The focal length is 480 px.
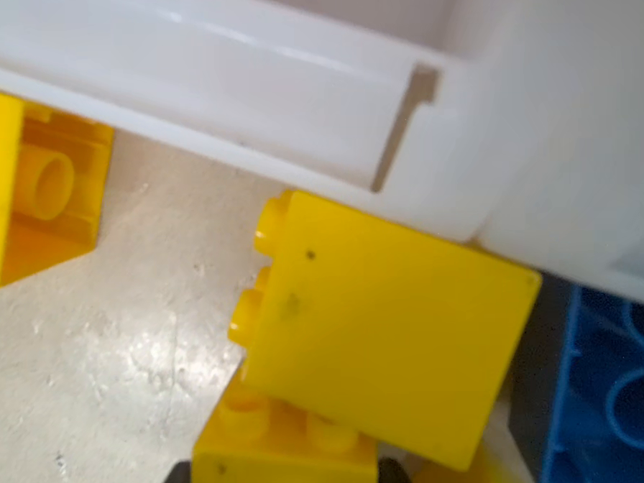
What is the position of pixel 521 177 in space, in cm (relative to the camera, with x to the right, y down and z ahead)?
(2.5, -0.8, 6.4)

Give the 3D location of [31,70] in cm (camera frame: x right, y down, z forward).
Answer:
(-4.6, -2.5, 7.3)

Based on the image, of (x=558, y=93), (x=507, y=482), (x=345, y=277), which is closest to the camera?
(x=558, y=93)

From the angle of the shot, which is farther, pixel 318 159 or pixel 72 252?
pixel 72 252

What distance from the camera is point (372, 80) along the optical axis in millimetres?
64

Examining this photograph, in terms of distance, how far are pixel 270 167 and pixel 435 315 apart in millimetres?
33

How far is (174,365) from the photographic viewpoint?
0.384 feet

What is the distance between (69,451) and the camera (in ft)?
0.41

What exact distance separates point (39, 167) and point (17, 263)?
0.057 ft

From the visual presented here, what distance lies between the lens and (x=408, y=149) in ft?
0.22

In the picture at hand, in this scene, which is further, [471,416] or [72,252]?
[72,252]

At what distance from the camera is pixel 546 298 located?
94mm

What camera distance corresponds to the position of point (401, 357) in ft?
0.26

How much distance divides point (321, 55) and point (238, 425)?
0.193ft

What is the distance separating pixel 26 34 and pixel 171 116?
0.02m

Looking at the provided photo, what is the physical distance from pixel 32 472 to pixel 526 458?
121 mm

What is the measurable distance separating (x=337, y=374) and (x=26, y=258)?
0.06 meters

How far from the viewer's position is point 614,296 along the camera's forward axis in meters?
0.09

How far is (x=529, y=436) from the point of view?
0.10 metres

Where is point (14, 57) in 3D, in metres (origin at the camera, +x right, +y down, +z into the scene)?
(-0.049, -0.027, 0.072)

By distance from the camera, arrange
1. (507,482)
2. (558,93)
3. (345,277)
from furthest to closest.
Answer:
(507,482), (345,277), (558,93)

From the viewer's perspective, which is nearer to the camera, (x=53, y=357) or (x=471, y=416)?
(x=471, y=416)

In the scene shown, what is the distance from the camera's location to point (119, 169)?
11.0 centimetres
